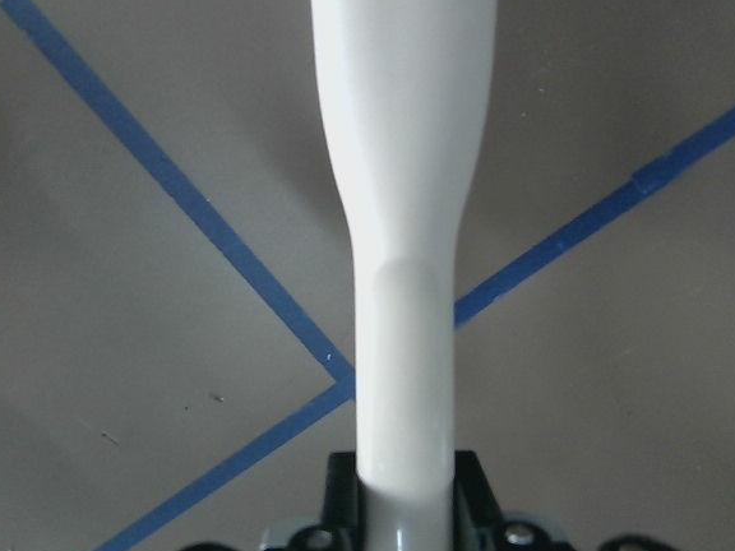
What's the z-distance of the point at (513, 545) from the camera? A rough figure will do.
110 millimeters.

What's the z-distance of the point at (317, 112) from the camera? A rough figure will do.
213 millimeters.

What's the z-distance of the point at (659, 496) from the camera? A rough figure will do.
276 millimeters.

